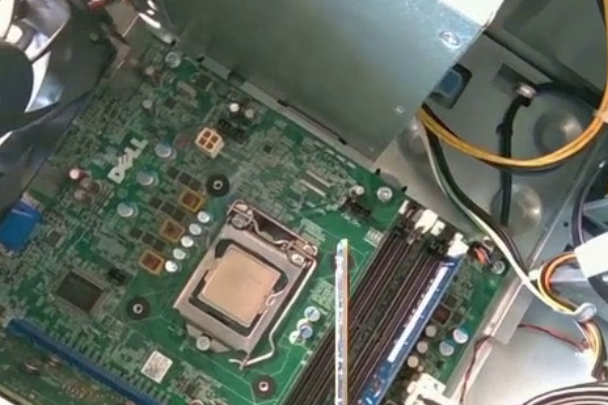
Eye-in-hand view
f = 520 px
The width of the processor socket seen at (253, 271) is 5 centimeters.
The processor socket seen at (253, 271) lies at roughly 27 centimeters from the camera.
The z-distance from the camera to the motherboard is 26 centimeters.
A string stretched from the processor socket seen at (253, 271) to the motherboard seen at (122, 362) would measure 8 centimeters.
